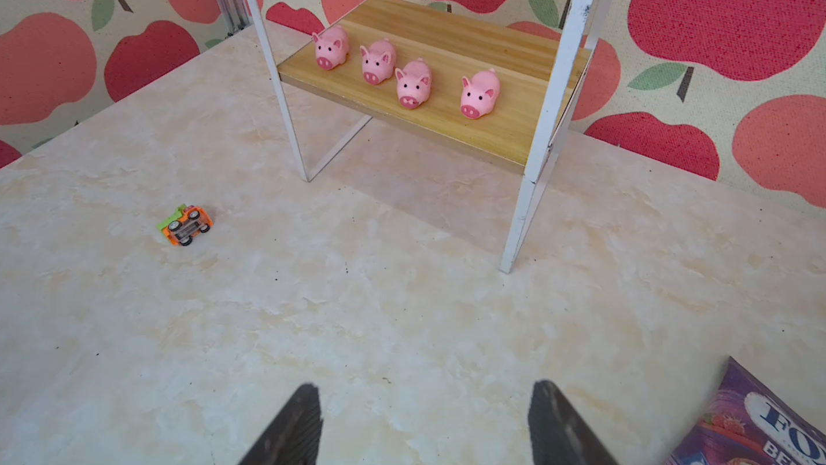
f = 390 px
How far do the arm's fingertips sit from the purple candy bag at pixel (776,456)? Use a full sentence.

Distance from the claw tips to the purple candy bag at pixel (776,456) is estimated at 37.3 centimetres.

